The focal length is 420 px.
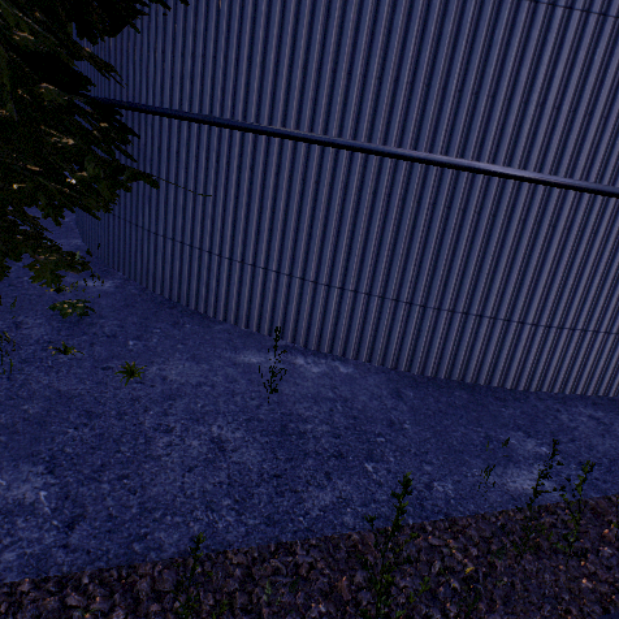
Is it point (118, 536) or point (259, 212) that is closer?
point (118, 536)

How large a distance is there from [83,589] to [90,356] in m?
2.85

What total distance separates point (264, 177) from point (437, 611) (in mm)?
4702

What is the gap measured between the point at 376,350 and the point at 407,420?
122 centimetres

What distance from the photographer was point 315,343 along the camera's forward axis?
5.89m

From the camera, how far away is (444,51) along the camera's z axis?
14.0 ft

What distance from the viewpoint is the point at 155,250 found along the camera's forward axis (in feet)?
22.0

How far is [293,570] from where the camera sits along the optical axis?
2928 millimetres

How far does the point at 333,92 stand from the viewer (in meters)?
4.71

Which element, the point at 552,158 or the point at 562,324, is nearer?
the point at 552,158

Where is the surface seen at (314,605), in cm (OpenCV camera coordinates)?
(4, 177, 270)

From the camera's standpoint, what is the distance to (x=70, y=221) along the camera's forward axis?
10.1m

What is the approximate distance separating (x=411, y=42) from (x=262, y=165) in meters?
2.30

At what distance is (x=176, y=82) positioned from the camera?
18.5 feet

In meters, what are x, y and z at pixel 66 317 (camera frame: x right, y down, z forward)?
(-3.20, 0.08, 5.82)

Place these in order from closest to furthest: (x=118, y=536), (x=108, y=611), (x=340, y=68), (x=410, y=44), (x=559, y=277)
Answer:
(x=108, y=611) < (x=118, y=536) < (x=410, y=44) < (x=340, y=68) < (x=559, y=277)

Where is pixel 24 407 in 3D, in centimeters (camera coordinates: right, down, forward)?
(-262, 88, 415)

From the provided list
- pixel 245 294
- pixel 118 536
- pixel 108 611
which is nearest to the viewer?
pixel 108 611

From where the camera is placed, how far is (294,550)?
10.1ft

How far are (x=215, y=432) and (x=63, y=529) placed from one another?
135 cm

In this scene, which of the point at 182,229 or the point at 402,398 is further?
the point at 182,229

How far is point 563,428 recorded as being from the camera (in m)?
4.96

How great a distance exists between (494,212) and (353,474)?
3.34 m
